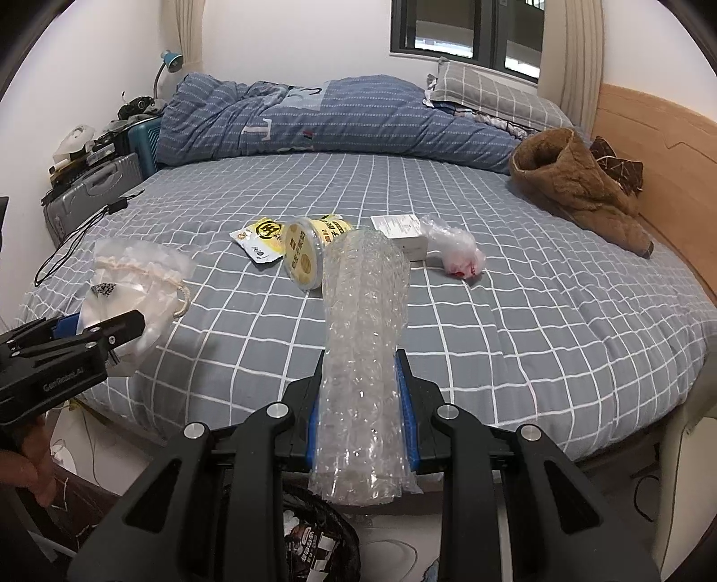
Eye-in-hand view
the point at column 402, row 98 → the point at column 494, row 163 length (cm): 40.6
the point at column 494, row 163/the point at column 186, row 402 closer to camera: point at column 186, row 402
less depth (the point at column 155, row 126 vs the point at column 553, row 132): point at column 553, row 132
